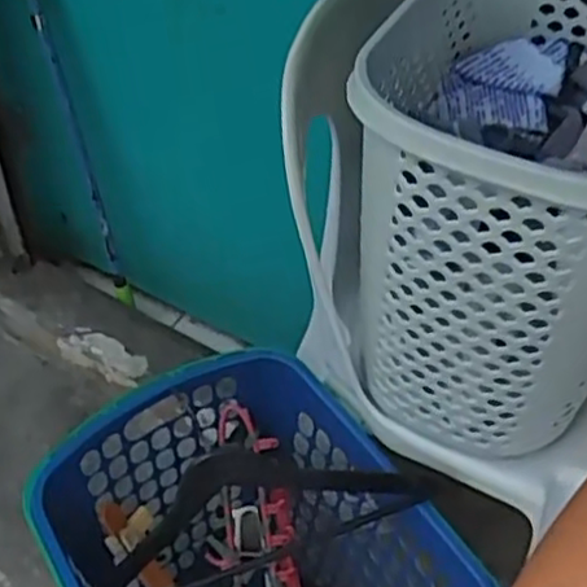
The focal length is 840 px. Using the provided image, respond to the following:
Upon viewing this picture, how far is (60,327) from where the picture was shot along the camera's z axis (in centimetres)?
140.9

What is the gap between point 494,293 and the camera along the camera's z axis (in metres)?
0.72

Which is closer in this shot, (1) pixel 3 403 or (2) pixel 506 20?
(2) pixel 506 20

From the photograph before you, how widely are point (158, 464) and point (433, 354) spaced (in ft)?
1.31

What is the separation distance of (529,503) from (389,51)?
49.8cm

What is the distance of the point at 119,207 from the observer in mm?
1336

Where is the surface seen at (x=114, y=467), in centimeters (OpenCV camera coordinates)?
(-20.8, 20.2, 97.3)

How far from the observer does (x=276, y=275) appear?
1576mm

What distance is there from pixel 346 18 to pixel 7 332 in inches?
33.91

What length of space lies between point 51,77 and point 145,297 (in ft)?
1.55

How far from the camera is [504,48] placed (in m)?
0.97

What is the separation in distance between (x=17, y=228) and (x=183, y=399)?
0.58m

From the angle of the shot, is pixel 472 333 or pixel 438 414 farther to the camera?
pixel 438 414

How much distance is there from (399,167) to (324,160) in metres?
0.27

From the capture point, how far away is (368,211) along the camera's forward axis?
0.77 meters

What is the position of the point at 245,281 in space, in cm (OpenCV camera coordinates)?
(-9.1, -2.2, 158.1)

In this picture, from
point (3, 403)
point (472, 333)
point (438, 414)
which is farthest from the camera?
point (3, 403)

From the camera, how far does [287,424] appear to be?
1.03 m

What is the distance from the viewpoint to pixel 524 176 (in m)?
0.60

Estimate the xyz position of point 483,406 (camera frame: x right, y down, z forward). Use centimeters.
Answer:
(18.8, 11.2, 84.0)

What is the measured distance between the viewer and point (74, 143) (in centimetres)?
137.3

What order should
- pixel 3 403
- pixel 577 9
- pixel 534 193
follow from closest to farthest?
1. pixel 534 193
2. pixel 577 9
3. pixel 3 403

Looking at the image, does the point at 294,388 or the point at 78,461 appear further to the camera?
the point at 294,388
